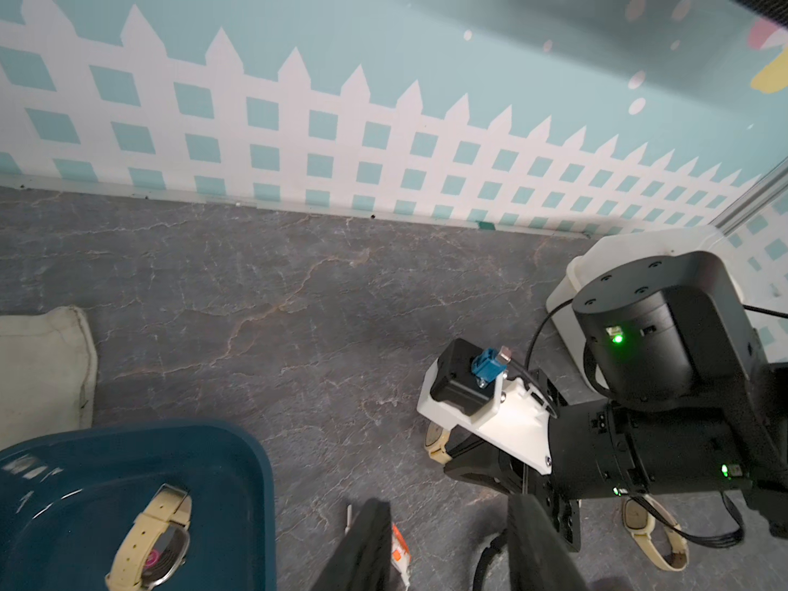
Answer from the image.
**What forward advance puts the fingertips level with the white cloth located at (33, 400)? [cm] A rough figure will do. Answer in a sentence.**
Along where the gripper points, the separation between its tips and the white cloth located at (33, 400) is 15 cm.

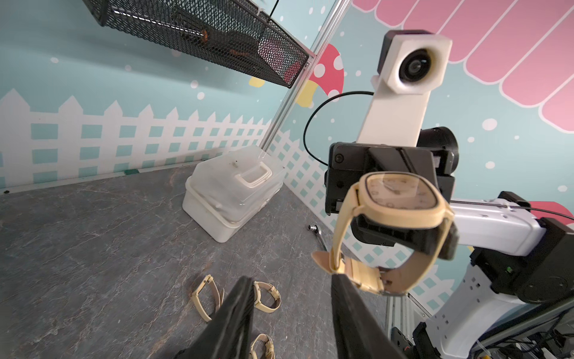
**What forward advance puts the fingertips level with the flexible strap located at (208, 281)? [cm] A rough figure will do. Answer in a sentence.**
Along where the gripper points, the separation between its tips and the flexible strap located at (208, 281) is 19 cm.

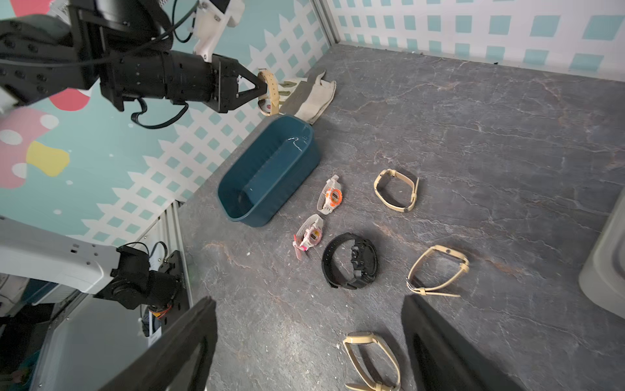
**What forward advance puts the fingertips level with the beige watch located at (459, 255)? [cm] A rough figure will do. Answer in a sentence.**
Along where the gripper points, the separation between its tips and the beige watch located at (459, 255) is 13 cm.

